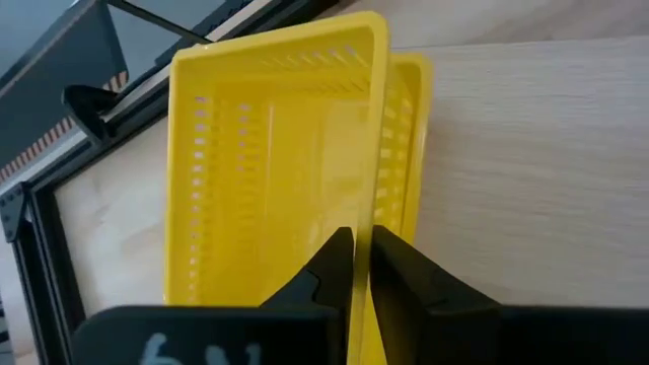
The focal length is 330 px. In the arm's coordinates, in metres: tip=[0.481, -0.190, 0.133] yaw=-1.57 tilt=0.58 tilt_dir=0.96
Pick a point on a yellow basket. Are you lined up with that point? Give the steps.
Yellow basket: at (274, 173)
Going straight down, the gripper lands at: (394, 223)
Offset right in the picture ~ -0.079 m
Offset up in the picture ~ 0.022 m
Picture right, in the arm's axes = (cos(yaw), sin(yaw)) = (cos(-1.57), sin(-1.57)) = (0.001, -1.000)
Picture up, in the arm's axes = (-sin(yaw), cos(yaw)) = (1.000, 0.001)
Move = offset right * picture right + offset up * picture up = -0.079 * (0.001, -1.000) + 0.022 * (1.000, 0.001) = (0.022, 0.079) m
New position = tip + move = (0.481, -0.190) + (0.022, 0.079) = (0.503, -0.111) m
Distance to move = sqrt(0.022**2 + 0.079**2) = 0.082 m
Lined up (within 0.02 m)? 0.082 >= 0.02, so no
